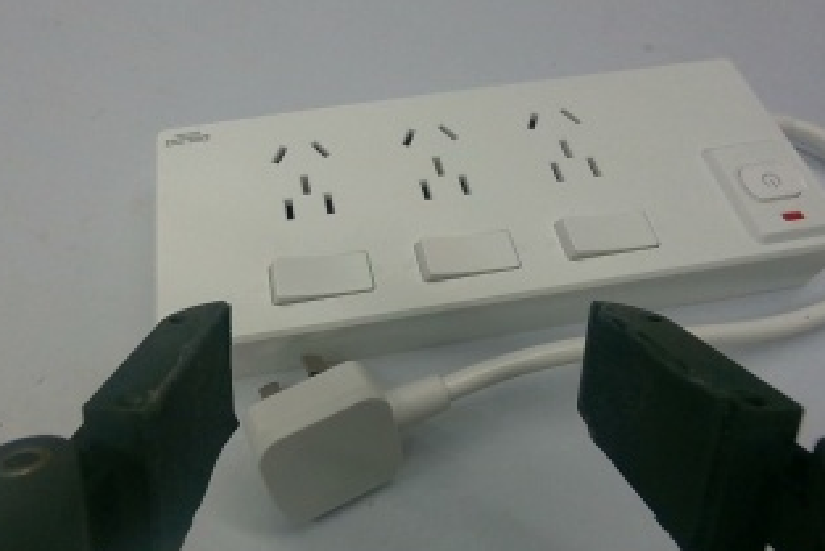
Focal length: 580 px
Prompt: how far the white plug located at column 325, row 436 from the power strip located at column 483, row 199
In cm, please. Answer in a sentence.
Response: The vector from the white plug to the power strip has a length of 9.1 cm.

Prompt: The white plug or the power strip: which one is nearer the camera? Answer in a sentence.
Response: The white plug and the power strip differ in depth, and the closer of them is the white plug.

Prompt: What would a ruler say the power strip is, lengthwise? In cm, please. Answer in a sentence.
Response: Taking its longest dimension, the power strip measures about 20.8 cm.

